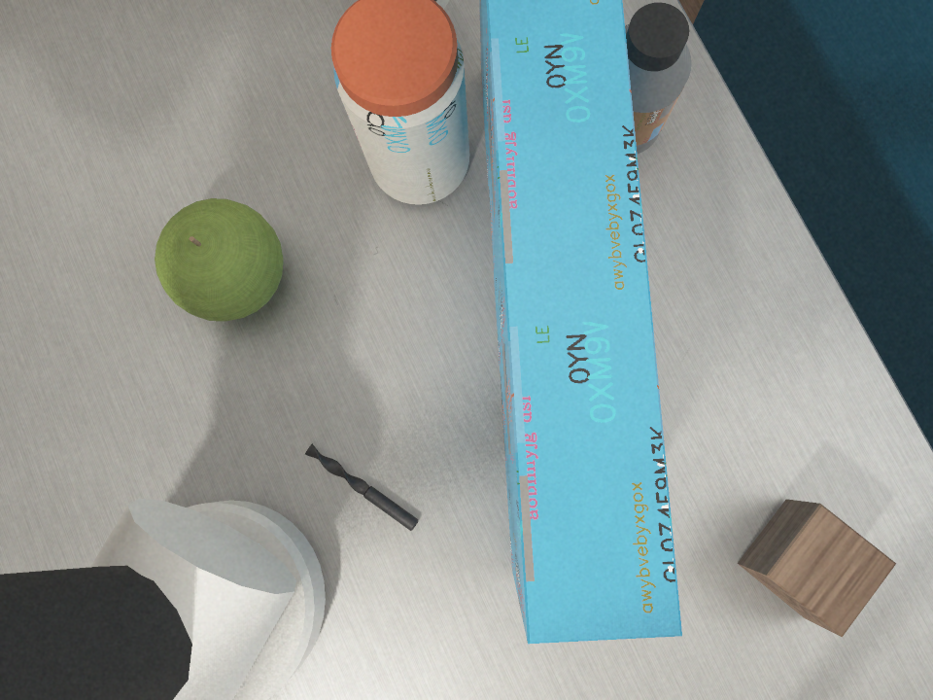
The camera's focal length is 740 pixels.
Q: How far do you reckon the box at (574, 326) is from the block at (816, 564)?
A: ~215 mm
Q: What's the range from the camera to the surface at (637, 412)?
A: ~263 mm
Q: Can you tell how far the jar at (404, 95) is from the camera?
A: ~335 mm
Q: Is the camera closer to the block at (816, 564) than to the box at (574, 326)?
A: no
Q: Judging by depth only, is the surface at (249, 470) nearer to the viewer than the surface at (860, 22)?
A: yes
